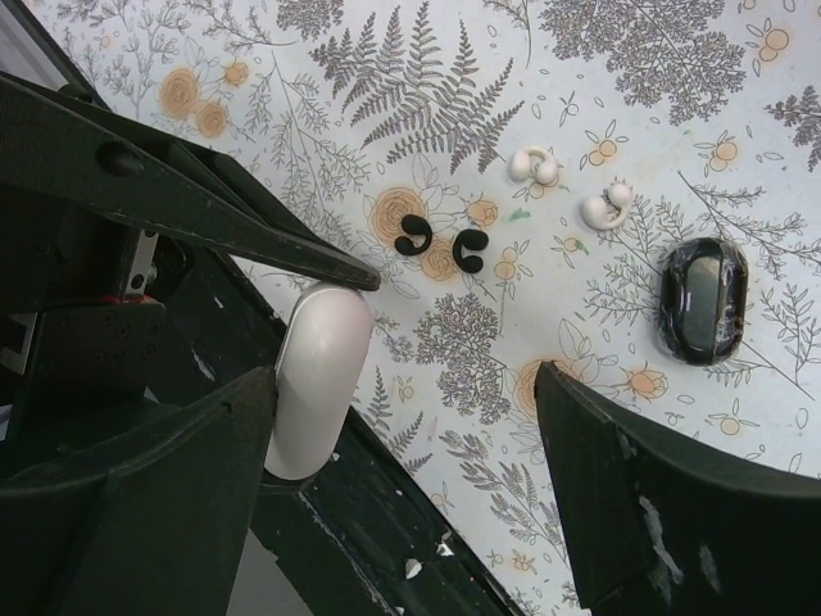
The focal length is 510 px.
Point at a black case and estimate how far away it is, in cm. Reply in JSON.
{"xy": [702, 298], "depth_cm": 25.4}
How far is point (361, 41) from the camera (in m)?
0.342
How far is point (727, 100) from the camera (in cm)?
26.9
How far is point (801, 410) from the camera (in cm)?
26.2
